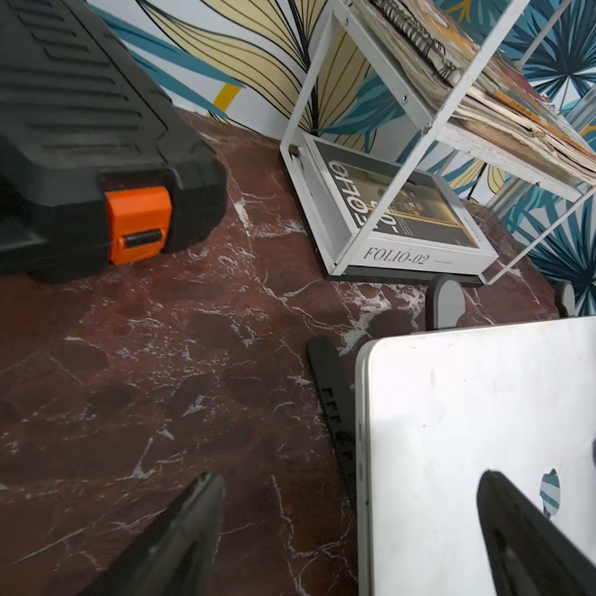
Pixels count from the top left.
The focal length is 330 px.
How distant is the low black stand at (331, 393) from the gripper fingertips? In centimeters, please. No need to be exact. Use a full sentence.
The gap from the gripper tips to the low black stand at (331, 393) is around 18cm.
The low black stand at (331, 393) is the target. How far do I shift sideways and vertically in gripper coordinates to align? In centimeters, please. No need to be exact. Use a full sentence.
In the gripper's frame, pointing the fingers straight at the low black stand at (331, 393) calls for a shift of 1cm to the left and 10cm down.
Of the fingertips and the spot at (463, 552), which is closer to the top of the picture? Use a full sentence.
The fingertips are closer to the top edge than the spot at (463, 552).
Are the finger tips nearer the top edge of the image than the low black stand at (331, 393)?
No.
